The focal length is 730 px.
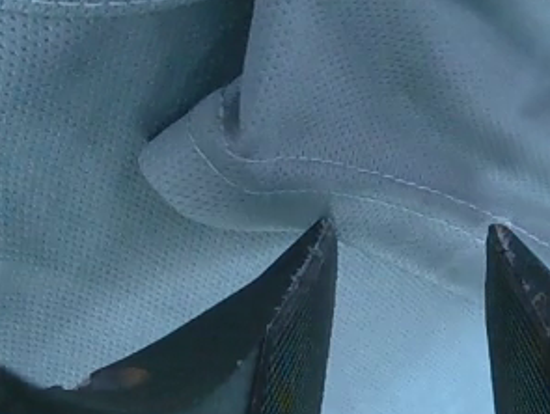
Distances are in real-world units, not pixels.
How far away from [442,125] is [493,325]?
4.0cm

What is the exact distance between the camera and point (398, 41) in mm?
128

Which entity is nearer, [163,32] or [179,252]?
[163,32]

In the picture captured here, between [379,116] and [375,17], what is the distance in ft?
0.065

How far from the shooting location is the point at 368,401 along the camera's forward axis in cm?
19.3

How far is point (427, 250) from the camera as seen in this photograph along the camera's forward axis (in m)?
0.160

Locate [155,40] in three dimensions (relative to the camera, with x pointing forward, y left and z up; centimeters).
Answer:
(11.6, 1.8, 2.6)

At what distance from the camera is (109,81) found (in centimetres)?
11.7

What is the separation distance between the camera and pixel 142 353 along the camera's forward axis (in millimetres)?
91

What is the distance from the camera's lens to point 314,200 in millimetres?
141

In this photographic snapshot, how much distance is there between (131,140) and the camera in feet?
0.425

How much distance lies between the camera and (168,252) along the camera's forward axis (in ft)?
0.489

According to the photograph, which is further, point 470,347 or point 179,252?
point 470,347

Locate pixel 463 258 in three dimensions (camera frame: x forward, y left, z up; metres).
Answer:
(0.163, -0.043, -0.012)

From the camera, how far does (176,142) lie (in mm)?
129

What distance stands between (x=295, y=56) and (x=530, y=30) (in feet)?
0.158

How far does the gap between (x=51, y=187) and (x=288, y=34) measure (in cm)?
4.5

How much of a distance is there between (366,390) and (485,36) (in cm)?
9.9

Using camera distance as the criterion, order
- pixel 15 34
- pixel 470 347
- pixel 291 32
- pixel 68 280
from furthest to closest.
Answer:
pixel 470 347 → pixel 68 280 → pixel 291 32 → pixel 15 34

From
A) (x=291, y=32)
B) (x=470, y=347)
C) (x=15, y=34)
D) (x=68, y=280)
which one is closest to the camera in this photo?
(x=15, y=34)

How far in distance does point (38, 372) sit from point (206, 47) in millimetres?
72

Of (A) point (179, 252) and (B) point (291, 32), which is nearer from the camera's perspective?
(B) point (291, 32)

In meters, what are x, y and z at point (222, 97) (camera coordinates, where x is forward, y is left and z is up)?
(0.129, 0.009, 0.019)
